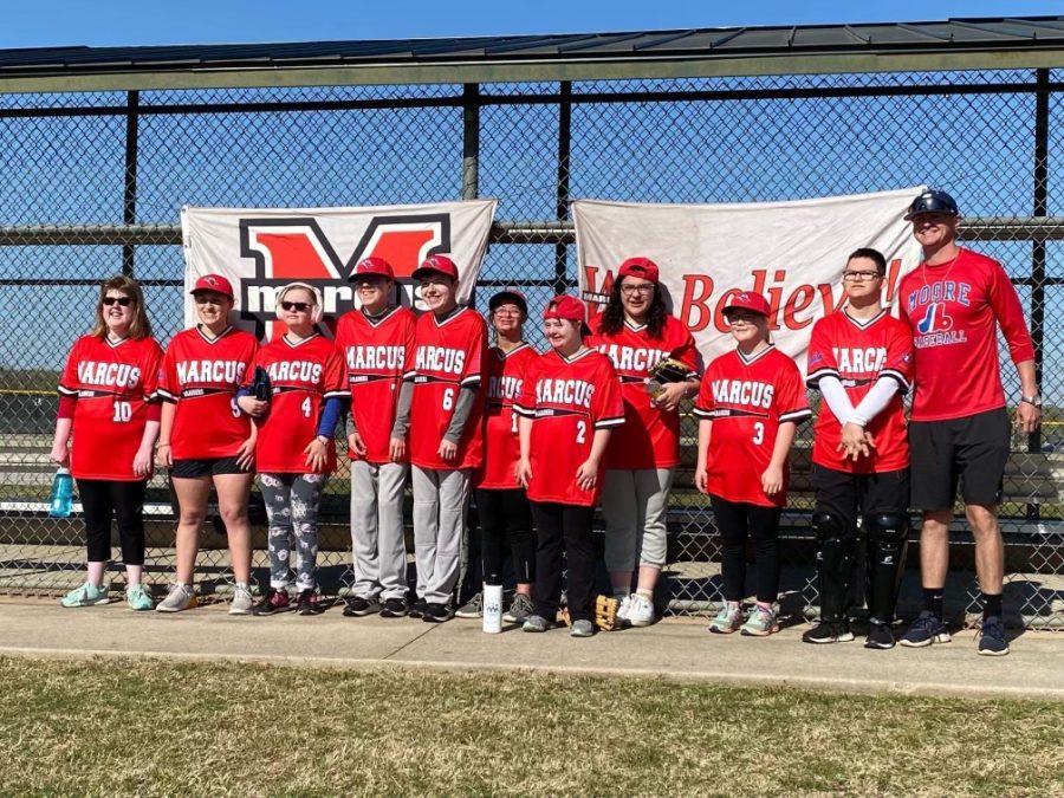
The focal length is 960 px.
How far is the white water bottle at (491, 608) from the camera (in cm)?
479.3
